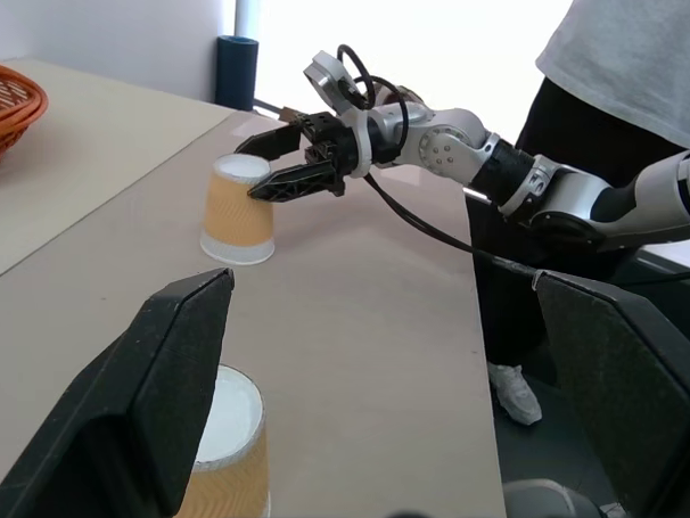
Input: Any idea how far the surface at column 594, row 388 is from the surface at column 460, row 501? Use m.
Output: 0.215 m
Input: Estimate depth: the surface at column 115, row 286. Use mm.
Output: 356 mm
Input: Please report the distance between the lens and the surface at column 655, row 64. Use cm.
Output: 72.7 cm
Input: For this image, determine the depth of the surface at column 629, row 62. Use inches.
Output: 29.0 in
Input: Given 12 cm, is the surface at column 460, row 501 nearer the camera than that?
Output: no
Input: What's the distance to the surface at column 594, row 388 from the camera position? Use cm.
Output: 8.0 cm
